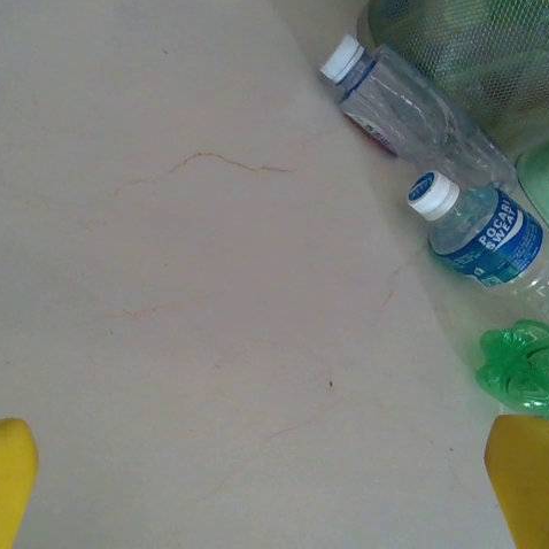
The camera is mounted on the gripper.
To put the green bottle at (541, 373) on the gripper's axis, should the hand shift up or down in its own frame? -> Down
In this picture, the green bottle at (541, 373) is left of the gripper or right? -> Right
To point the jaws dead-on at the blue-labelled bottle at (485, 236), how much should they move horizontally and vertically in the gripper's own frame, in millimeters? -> Right: 154 mm / down: 37 mm
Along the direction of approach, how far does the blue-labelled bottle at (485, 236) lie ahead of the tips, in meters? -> 0.216 m
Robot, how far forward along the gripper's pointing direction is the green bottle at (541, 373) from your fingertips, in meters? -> 0.154 m
